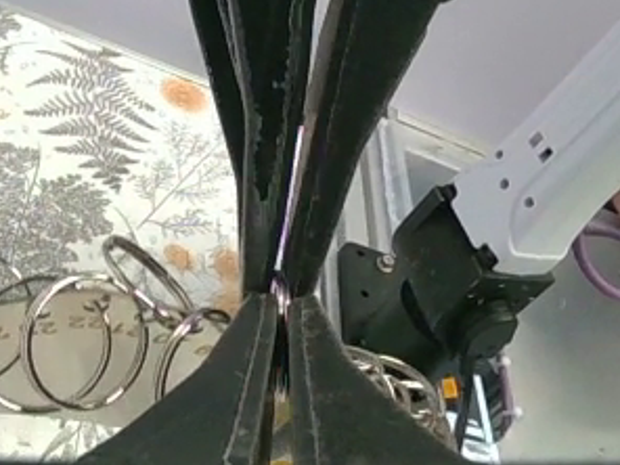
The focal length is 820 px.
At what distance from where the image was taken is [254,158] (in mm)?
142

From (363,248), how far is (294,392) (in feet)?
1.77

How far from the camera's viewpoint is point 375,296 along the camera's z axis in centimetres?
60.1

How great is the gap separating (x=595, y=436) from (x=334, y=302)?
0.23m

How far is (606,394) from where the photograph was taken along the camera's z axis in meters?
0.68

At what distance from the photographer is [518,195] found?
439 millimetres

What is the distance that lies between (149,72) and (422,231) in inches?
11.77

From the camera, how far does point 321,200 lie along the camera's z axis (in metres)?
0.14

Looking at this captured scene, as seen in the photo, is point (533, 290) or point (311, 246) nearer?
point (311, 246)

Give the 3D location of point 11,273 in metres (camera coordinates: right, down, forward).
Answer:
(-0.178, 0.024, 0.482)

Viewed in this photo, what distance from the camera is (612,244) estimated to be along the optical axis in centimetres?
83.8

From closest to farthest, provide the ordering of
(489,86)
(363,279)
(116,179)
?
(116,179) < (363,279) < (489,86)

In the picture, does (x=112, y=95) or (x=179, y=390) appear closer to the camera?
(x=179, y=390)

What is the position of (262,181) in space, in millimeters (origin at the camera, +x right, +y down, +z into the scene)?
(-8, -9, 143)

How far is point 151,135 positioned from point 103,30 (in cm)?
17.6

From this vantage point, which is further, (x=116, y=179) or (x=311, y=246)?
(x=116, y=179)

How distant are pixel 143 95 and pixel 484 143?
1.240 feet

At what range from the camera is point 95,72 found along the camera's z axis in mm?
637

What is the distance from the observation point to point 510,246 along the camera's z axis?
0.44 meters

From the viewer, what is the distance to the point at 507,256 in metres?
0.44

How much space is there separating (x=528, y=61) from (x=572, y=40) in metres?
0.04

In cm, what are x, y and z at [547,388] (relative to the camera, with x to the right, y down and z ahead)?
(18.7, 12.2, 64.7)

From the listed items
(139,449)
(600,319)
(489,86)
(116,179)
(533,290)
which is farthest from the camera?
(489,86)
